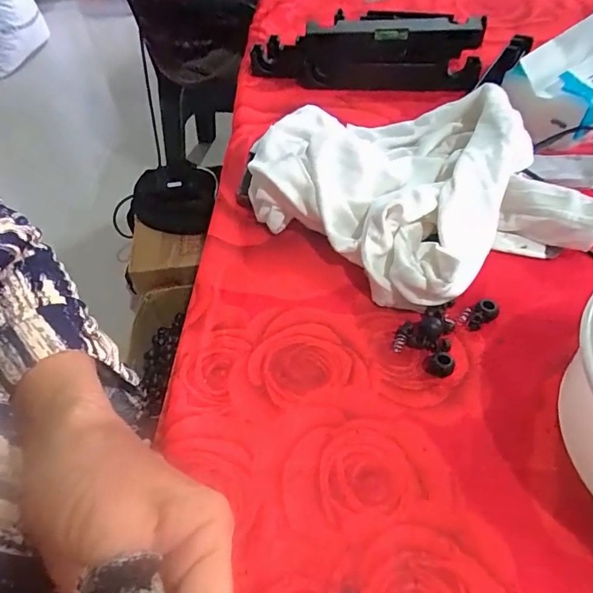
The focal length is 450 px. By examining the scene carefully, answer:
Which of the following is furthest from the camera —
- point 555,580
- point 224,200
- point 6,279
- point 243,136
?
point 243,136

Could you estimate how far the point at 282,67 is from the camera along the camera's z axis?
1.835 feet

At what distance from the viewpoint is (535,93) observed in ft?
1.337

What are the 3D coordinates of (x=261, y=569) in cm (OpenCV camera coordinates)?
(-1.7, 13.4, 22.1)

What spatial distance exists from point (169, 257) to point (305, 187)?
1.640ft

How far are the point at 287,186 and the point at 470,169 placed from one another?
0.137 meters

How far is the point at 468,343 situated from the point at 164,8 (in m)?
0.737

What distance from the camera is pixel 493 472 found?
248mm

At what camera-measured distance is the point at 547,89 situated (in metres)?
0.407

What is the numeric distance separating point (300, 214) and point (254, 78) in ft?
0.938

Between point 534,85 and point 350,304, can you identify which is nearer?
point 350,304

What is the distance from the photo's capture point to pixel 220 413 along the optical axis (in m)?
0.272

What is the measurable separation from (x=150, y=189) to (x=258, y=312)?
64.6 centimetres

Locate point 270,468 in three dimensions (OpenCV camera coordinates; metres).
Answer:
(-0.014, 0.095, 0.250)

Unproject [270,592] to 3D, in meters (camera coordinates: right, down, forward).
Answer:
(-0.012, 0.141, 0.214)

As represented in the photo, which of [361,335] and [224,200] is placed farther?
[224,200]

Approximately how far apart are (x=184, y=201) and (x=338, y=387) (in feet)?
2.210

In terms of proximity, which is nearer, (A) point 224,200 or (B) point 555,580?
(B) point 555,580

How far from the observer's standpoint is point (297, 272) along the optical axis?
13.54 inches

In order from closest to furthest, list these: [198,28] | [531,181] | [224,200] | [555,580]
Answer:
[555,580]
[531,181]
[224,200]
[198,28]

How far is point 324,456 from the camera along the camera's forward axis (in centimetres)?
25.2

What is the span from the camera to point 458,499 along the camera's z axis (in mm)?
239

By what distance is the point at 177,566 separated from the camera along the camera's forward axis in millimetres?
165
